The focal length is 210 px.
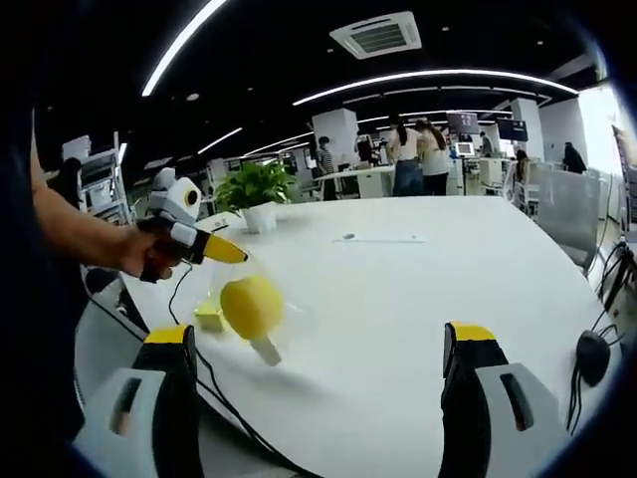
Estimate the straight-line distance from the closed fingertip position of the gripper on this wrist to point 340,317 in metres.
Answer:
0.228

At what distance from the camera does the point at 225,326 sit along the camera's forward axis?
34.4cm

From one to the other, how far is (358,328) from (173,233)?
0.970 feet

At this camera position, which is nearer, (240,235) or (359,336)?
(359,336)

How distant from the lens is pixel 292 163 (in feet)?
18.677

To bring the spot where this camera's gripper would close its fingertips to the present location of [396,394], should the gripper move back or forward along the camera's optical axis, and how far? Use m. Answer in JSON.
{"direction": "forward", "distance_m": 0.051}

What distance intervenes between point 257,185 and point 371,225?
19.39 inches

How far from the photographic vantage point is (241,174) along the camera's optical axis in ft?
2.687

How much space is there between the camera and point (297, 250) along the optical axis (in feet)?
2.144

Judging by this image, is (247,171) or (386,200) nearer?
(247,171)

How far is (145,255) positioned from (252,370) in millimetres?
229

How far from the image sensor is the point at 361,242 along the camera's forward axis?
61.8 cm

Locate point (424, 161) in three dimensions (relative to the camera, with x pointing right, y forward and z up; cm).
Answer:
(132.7, 232.2, 92.1)

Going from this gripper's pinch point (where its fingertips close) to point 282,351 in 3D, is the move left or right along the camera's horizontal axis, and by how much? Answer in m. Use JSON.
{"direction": "left", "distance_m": 0.070}

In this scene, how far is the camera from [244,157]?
5.465 m

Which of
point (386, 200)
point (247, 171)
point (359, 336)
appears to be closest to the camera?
point (359, 336)

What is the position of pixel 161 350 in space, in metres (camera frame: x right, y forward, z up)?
(-0.073, 0.064, -0.053)

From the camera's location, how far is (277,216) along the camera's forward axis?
3.908 feet

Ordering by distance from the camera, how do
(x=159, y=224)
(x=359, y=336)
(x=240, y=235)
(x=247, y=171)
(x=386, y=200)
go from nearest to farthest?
(x=159, y=224)
(x=359, y=336)
(x=247, y=171)
(x=240, y=235)
(x=386, y=200)

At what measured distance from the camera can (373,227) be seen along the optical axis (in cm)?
71.7

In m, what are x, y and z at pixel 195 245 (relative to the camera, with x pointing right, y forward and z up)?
(-0.148, 0.218, -0.013)

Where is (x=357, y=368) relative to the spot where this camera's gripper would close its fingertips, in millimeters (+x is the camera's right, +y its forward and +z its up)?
(38, 103, -121)

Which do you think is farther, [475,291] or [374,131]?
[374,131]

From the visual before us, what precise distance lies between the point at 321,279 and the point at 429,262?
0.824 ft

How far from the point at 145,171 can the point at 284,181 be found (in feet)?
19.870

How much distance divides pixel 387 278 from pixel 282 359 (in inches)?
10.49

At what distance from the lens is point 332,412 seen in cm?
17.4
